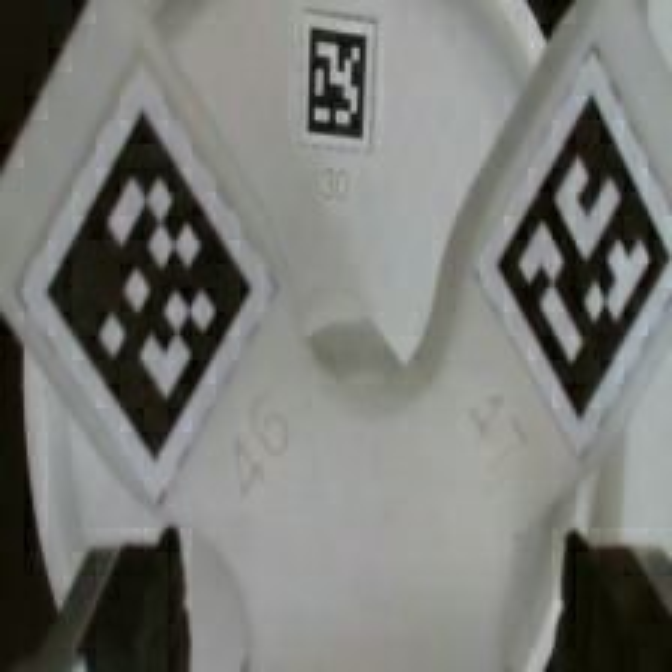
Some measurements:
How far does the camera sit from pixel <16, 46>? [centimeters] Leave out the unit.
16.4
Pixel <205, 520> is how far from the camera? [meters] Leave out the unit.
0.070
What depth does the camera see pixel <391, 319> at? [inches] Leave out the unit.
7.1
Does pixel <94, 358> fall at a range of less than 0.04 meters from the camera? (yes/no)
No.
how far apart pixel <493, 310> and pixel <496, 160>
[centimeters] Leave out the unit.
1.5
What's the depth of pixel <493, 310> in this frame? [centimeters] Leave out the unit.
7.1
